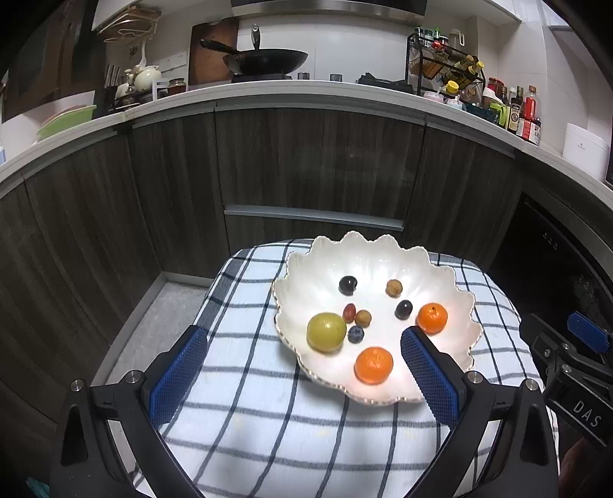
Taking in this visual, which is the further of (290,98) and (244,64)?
(244,64)

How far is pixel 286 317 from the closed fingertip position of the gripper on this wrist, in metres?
0.15

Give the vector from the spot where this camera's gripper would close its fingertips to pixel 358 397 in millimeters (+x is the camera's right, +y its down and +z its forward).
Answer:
(49, 86, 50)

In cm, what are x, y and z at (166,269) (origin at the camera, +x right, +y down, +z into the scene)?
(-63.3, 3.6, 95.4)

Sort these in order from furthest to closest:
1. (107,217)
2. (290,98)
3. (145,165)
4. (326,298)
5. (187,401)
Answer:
1. (145,165)
2. (107,217)
3. (290,98)
4. (326,298)
5. (187,401)

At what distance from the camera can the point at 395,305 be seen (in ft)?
1.14

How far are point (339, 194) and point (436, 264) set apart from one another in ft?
1.16

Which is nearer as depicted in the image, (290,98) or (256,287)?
(256,287)

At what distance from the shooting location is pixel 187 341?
86 mm

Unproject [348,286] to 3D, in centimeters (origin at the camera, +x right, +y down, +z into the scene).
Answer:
(6.8, 3.8, 35.7)

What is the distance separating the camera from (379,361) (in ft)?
0.78

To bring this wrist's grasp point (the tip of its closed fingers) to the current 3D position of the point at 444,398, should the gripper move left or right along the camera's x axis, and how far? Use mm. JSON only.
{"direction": "right", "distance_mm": 49}

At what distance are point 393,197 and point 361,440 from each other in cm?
62.9

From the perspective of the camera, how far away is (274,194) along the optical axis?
690mm

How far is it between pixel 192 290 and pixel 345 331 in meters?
0.94

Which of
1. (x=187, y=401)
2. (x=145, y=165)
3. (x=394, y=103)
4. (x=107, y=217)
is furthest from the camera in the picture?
(x=145, y=165)

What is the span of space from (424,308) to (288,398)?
0.22 m

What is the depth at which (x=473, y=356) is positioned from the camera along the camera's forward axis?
268 millimetres

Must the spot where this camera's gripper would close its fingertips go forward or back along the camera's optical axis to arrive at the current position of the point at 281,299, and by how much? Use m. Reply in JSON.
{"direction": "forward", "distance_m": 0.155}

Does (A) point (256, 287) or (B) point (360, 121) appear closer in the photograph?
(A) point (256, 287)

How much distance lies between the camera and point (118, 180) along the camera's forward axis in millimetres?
595

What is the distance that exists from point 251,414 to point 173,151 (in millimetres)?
754

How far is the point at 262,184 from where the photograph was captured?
0.67m

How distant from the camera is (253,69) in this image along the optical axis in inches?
24.14

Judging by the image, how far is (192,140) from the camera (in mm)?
594

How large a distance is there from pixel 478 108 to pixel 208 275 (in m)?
1.23

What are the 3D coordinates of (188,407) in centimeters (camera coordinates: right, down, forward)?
(-13.3, 16.7, 20.9)
